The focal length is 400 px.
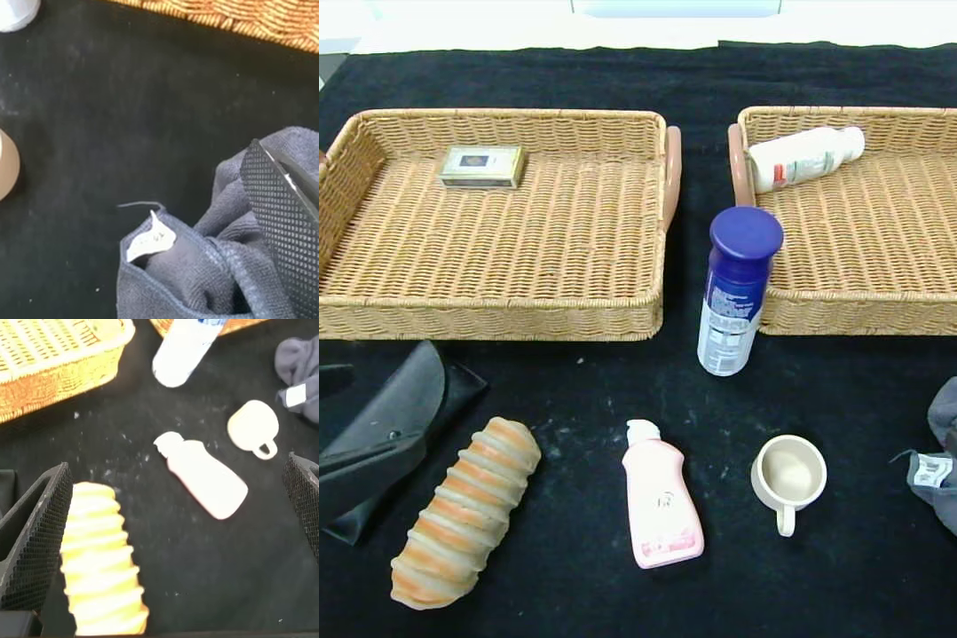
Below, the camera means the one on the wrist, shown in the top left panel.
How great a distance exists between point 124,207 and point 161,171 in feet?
0.103

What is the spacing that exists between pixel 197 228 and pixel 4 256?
0.395 ft

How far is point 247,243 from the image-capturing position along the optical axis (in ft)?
0.616

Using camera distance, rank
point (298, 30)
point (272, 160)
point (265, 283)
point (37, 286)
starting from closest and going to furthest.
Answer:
point (272, 160) < point (265, 283) < point (37, 286) < point (298, 30)

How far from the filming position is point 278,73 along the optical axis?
0.876 feet

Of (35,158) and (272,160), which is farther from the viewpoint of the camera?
(35,158)

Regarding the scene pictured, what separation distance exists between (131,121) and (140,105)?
0.48 inches

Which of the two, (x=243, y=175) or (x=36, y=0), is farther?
(x=36, y=0)

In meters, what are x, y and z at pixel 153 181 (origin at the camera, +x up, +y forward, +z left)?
(-0.013, 0.250, 0.004)

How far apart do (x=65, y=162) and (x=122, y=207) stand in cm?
4.8

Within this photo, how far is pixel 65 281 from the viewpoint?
0.234m

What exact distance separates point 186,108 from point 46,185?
0.331 feet

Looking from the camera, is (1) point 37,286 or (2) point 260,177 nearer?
(2) point 260,177

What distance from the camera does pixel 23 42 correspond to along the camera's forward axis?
284 millimetres

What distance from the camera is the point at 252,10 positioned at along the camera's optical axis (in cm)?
25.3

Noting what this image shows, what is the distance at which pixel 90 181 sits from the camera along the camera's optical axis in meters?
0.251

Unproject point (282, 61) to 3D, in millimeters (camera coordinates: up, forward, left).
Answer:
(60, 269, -72)

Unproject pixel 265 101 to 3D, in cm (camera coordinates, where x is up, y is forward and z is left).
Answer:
(3.4, 26.2, -6.1)

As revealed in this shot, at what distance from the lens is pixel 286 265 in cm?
11.1

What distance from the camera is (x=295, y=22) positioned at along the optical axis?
9.86 inches

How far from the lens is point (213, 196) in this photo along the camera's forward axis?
0.785 feet

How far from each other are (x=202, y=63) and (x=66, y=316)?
0.178 m

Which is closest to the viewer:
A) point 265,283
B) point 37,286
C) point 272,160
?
point 272,160
